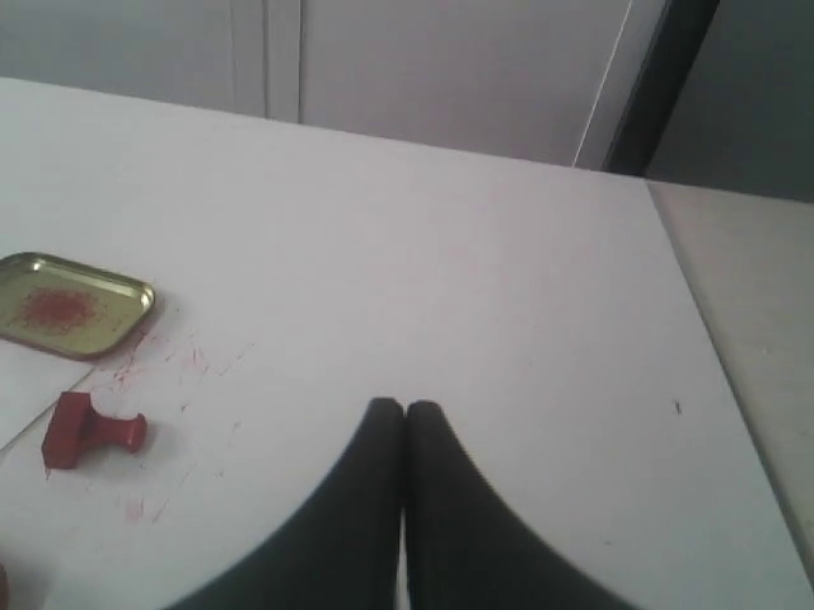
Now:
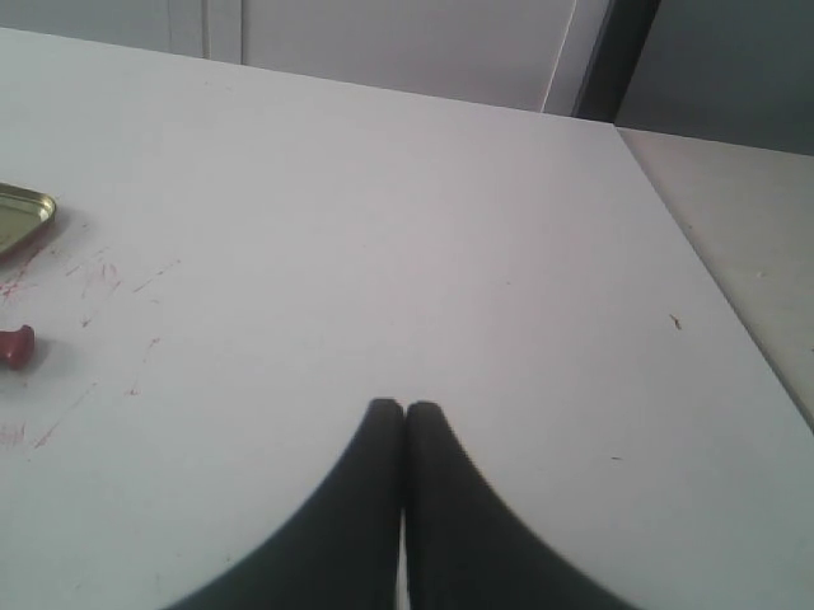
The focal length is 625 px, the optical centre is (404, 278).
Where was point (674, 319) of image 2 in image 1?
[677, 401]
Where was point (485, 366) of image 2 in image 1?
[505, 449]
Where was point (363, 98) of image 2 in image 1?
[409, 161]
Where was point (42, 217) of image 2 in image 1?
[145, 305]
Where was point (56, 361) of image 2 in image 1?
[163, 443]
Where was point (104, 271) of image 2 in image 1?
[195, 356]
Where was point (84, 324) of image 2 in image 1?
[182, 408]
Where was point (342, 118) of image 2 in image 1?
[390, 186]
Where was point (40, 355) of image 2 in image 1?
[150, 438]
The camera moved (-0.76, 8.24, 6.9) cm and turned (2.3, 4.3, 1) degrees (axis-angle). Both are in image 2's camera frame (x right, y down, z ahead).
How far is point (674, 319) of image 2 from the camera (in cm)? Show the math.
In image 1: (677, 401)
Lens distortion: small
Corrected for the turn = (677, 401) rotated by (-2.3, -4.3, -1) degrees = (627, 419)
Parallax in y = 419 - 319 = 100 px
Pixels from centre = 419 - 278 = 141 px
Depth = (focal length * move down - pixels from centre * move ahead) / parallax = (625 * 8.24 - 141 * 6.9) / 100 = (5150 - 972.9) / 100 = 4177.1 / 100 = 41.8 cm
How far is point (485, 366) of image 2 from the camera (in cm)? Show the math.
In image 1: (505, 449)
Lens distortion: small
Corrected for the turn = (505, 449) rotated by (-2.3, -4.3, -1) degrees = (461, 473)
Parallax in y = 473 - 366 = 107 px
Pixels from centre = 473 - 278 = 195 px
Depth = (focal length * move down - pixels from centre * move ahead) / parallax = (625 * 8.24 - 195 * 6.9) / 107 = (5150 - 1345.5) / 107 = 3804.5 / 107 = 35.6 cm
